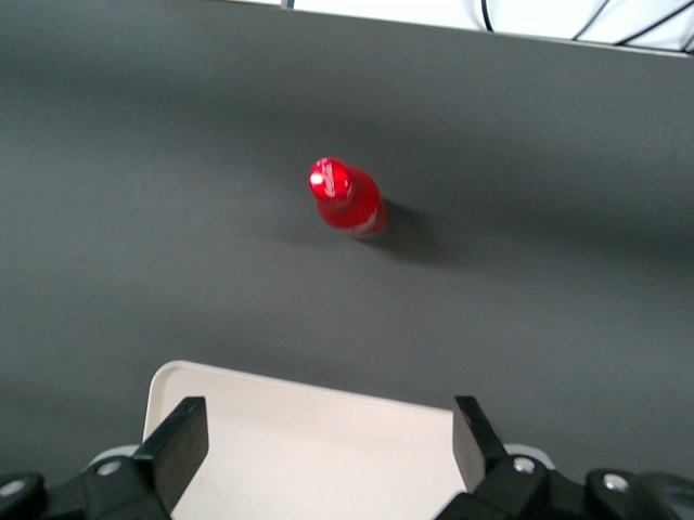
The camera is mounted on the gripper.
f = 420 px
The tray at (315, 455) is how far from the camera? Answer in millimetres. ~448mm
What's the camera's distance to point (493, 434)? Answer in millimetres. ~111mm
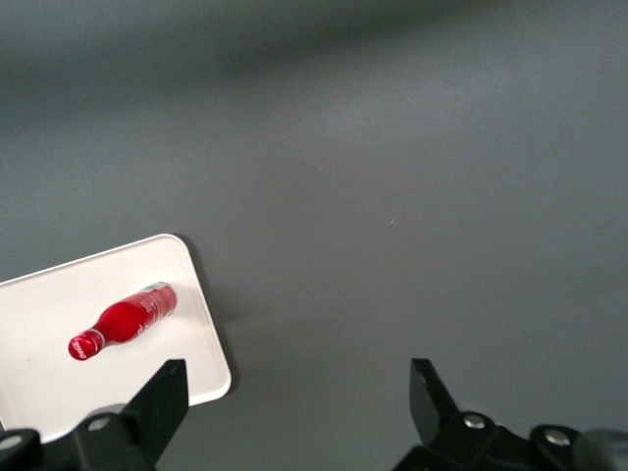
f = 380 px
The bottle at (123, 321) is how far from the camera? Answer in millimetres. ~452mm
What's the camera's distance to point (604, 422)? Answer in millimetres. ~582mm
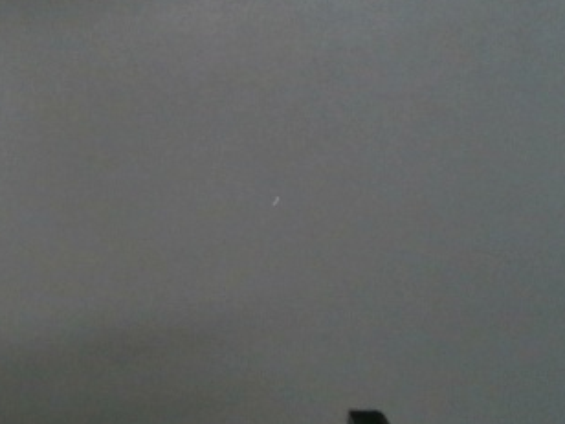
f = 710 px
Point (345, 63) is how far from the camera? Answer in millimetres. ~552mm
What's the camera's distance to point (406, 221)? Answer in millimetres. ~576mm
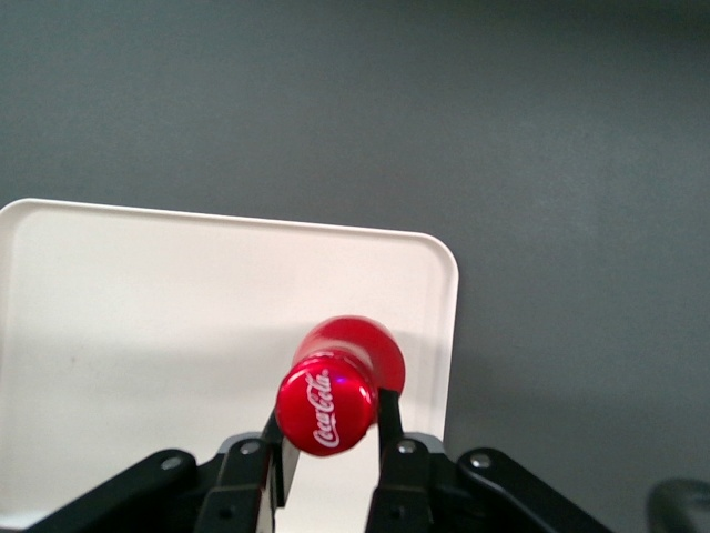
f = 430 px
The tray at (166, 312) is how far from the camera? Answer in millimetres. ~354mm
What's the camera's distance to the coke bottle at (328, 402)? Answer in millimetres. ~111mm
